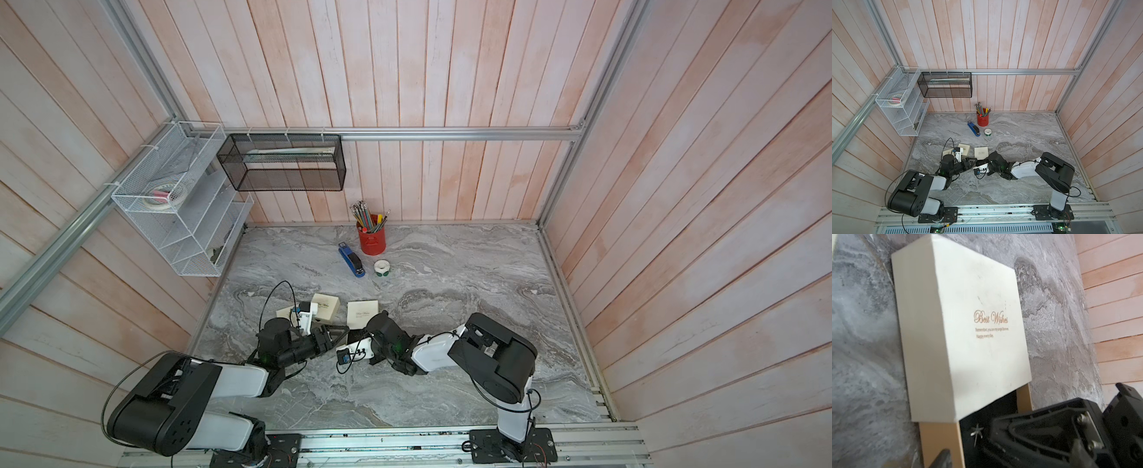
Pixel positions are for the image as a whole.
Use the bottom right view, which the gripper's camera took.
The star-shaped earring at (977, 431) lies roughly 50 millimeters from the fingertips.
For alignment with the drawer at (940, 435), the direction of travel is left.
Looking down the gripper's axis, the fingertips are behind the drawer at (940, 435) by 16 millimeters.
